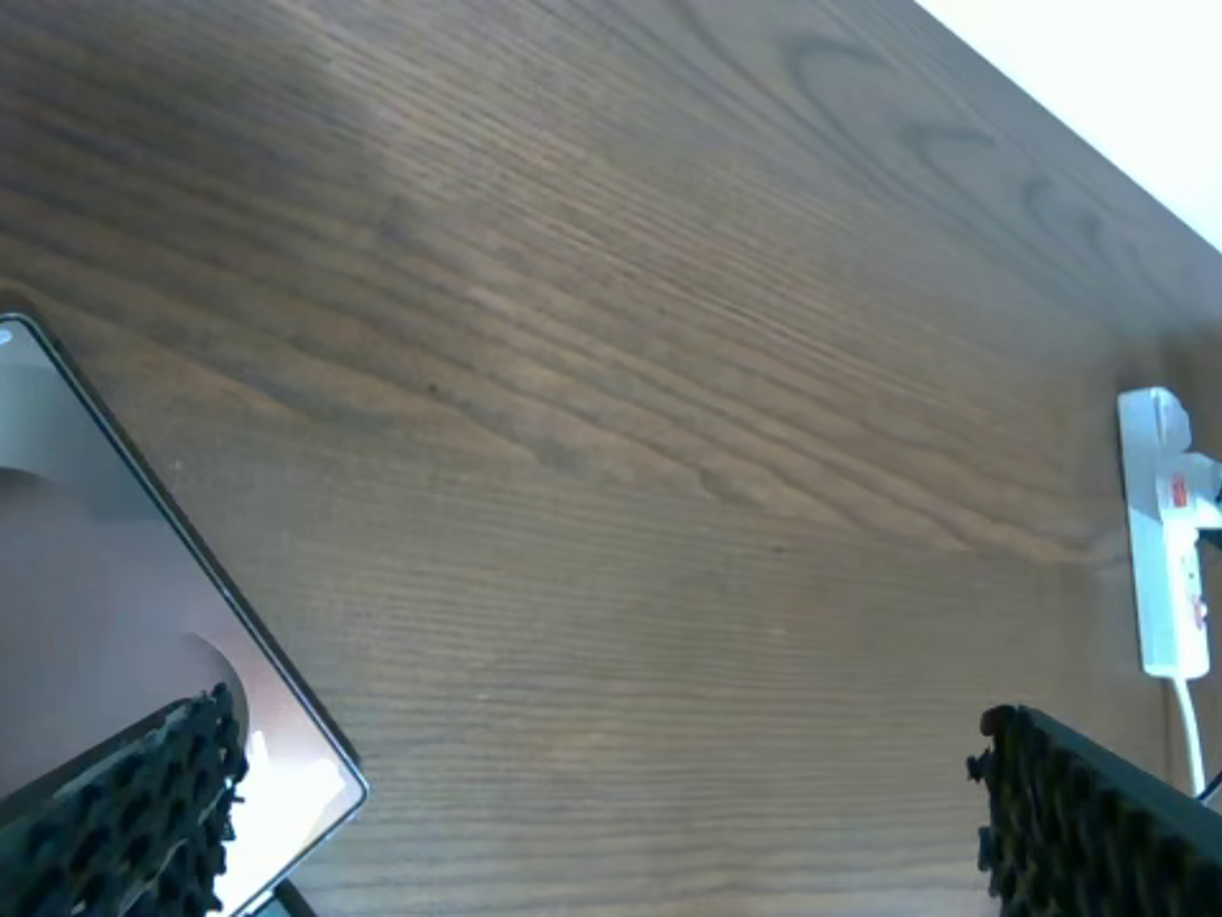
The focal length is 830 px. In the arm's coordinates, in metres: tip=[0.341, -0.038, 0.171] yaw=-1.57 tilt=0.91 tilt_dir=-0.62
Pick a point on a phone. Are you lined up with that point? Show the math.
Phone: pixel (31, 610)
Spot straight below the gripper: (254, 697)
Offset right in the image ≈ -0.053 m
Offset up in the image ≈ 0.021 m
Image right, in the arm's axes = (cos(yaw), sin(yaw)) = (cos(-1.57), sin(-1.57)) = (0.001, -1.000)
Image up, in the arm's axes = (-sin(yaw), cos(yaw)) = (1.000, 0.001)
Move = offset right × image right + offset up × image up = -0.053 × (0.001, -1.000) + 0.021 × (1.000, 0.001) = (0.021, 0.053) m
Target = tip + move = (0.341, -0.038) + (0.021, 0.053) = (0.362, 0.015) m
Length of the move = √(0.021² + 0.053²) = 0.057 m
Lined up (within 0.02 m)? 0.057 ≥ 0.02, so no
